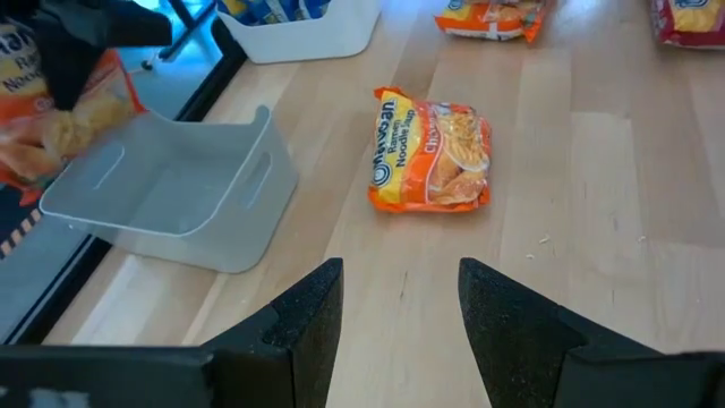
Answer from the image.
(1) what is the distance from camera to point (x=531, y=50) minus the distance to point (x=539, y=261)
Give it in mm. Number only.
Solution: 135
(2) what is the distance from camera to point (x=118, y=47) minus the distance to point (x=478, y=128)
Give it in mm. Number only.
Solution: -81
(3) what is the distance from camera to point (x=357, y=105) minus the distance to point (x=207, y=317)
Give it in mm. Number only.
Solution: 114
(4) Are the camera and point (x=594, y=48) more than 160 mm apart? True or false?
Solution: True
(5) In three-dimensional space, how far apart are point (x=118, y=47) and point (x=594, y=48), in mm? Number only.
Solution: 428
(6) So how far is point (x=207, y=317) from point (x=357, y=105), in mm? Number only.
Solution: 266
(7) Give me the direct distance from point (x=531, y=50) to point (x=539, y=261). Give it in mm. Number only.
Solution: 258
